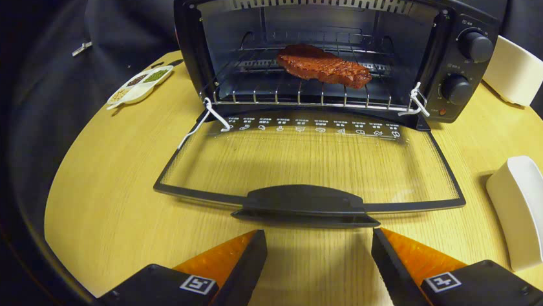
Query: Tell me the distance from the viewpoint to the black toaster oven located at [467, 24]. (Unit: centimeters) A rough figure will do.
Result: ~9 cm
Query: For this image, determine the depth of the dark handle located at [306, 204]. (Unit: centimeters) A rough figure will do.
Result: ~13 cm
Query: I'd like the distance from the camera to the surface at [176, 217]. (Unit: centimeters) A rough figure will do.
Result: ~18 cm
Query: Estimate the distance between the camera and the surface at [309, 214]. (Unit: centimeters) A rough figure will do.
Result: ~13 cm
